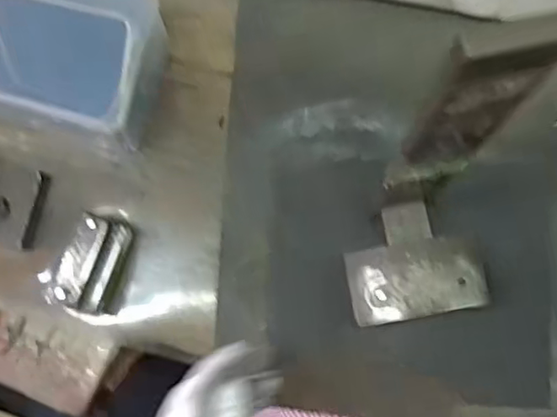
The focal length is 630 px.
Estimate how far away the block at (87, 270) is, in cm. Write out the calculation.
Opposite edges: (112, 216), (73, 311)
Physical size ≈ 7.7 cm
Size in pixels = sqrt((112 - 73)^2 + (311 - 216)^2) = 103 px
Depth = focal length * physical size / size in pixels = 630 * 7.7 / 103 = 47.1 cm
